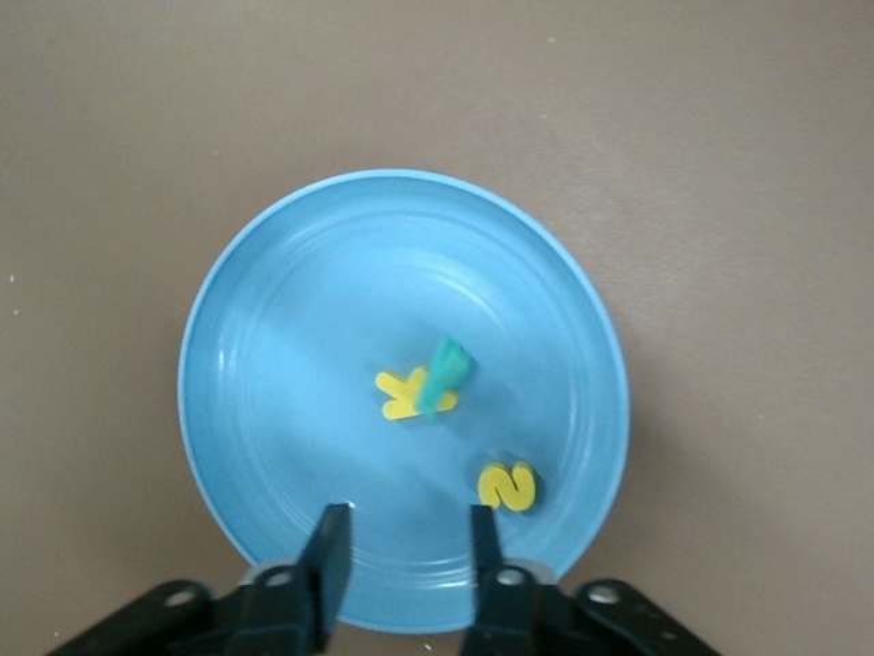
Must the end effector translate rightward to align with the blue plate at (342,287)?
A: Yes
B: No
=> B
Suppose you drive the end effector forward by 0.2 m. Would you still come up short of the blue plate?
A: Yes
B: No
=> B
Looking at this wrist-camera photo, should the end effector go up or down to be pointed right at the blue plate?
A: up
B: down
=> A
